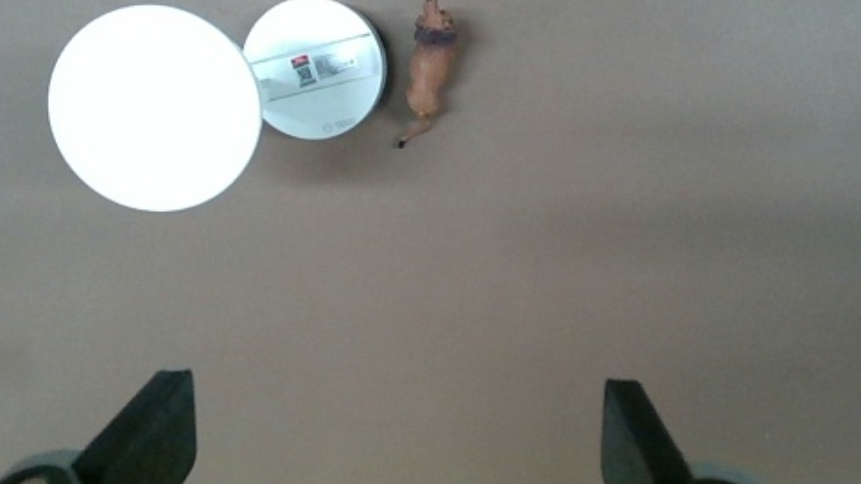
**Question:** I need to know whether the bright white disc located at (153, 94) is less than 55 centimeters from the hand's fingertips.
**Answer:** yes

